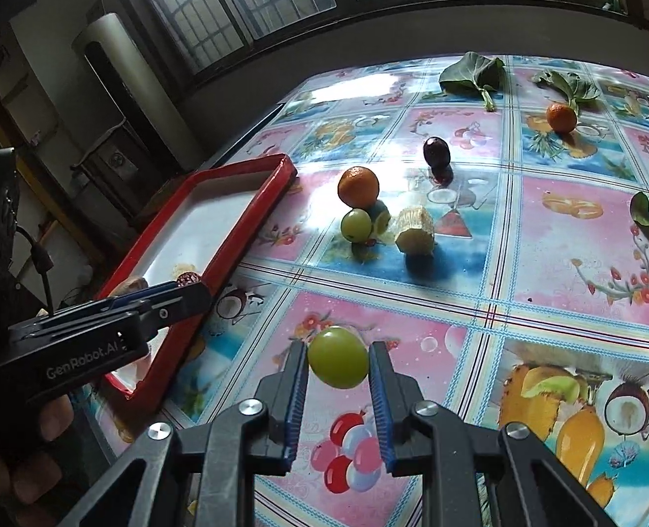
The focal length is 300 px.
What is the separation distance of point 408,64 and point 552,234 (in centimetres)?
45.6

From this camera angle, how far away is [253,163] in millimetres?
361

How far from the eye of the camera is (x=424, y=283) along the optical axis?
0.187 meters

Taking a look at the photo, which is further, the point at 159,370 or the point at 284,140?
the point at 284,140

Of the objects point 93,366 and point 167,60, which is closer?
point 93,366

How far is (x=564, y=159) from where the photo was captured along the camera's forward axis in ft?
0.665

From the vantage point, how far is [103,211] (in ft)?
5.208

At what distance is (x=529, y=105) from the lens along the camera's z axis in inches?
11.05

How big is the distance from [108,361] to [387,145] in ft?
1.044

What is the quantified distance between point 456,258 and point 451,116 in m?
0.224

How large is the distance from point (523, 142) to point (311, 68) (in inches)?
52.61

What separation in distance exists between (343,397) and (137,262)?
0.345 meters

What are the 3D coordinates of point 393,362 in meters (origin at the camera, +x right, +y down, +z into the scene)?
(0.039, 0.056, 0.161)

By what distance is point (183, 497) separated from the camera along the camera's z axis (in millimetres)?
52

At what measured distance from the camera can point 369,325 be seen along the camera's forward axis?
0.183 meters

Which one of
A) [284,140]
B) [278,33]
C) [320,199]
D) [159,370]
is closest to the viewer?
[159,370]

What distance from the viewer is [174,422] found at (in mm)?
186

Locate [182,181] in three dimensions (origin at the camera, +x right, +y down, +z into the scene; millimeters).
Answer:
(-760, -444, 1457)

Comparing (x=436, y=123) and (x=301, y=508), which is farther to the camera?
(x=436, y=123)

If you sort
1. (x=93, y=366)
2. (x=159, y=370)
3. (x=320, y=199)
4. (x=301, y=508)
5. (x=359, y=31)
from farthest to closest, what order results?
(x=359, y=31)
(x=320, y=199)
(x=159, y=370)
(x=301, y=508)
(x=93, y=366)

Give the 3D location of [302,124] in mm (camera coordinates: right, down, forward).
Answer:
(-38, -232, 467)

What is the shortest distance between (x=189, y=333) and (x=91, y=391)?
0.606 feet

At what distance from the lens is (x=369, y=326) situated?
0.182m
